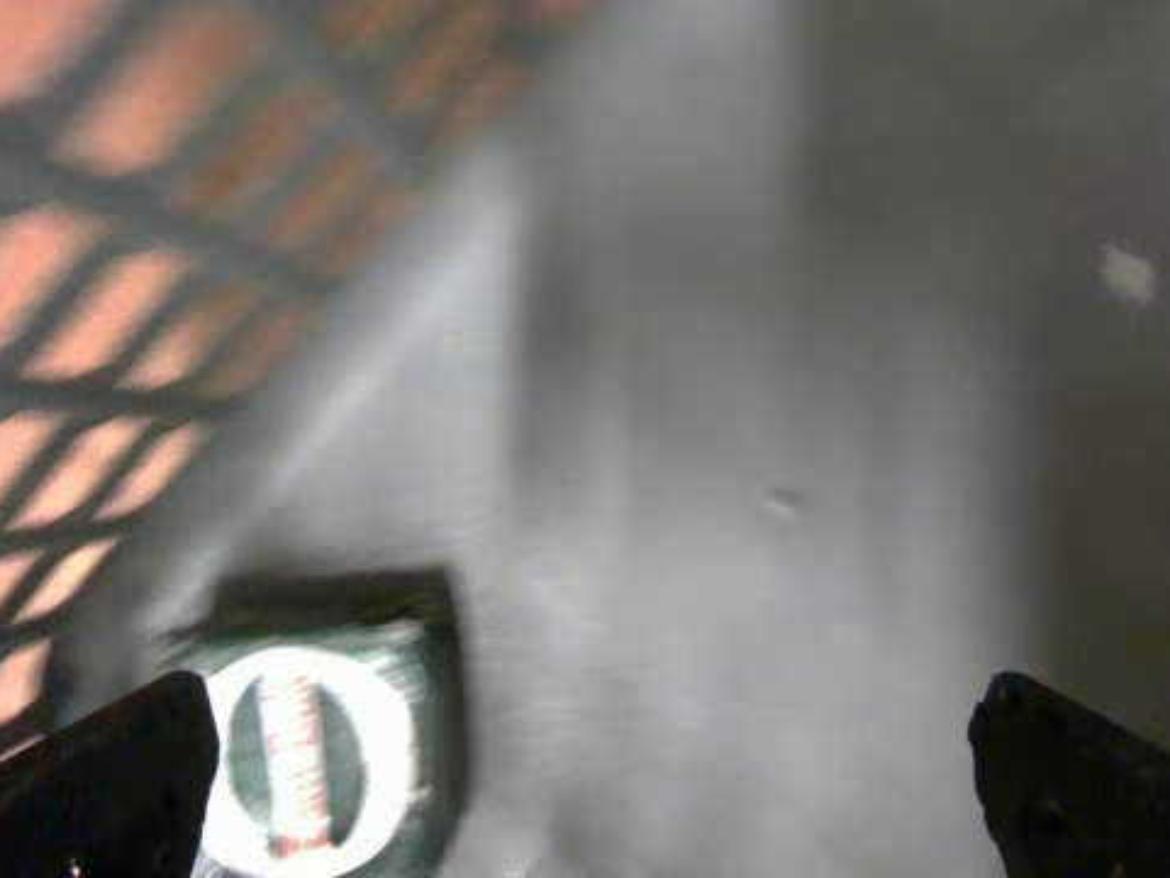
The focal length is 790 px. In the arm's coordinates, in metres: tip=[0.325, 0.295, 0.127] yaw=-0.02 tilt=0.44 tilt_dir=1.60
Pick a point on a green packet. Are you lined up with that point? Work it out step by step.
Green packet: pixel (322, 657)
Where the gripper would land: (593, 558)
Offset right in the image ≈ -0.065 m
Offset up in the image ≈ -0.020 m
Image right, in the arm's axes = (cos(yaw), sin(yaw)) = (cos(-0.02), sin(-0.02)) = (1.000, -0.020)
Image up, in the arm's axes = (-sin(yaw), cos(yaw)) = (0.020, 1.000)
Move = offset right × image right + offset up × image up = -0.065 × (1.000, -0.020) + (-0.020) × (0.020, 1.000) = (-0.065, -0.019) m
Target = tip + move = (0.325, 0.295) + (-0.065, -0.019) = (0.260, 0.276) m
Distance to move = √((-0.065)² + (-0.019)²) = 0.068 m
Lined up (within 0.02 m)? 0.068 ≥ 0.02, so no
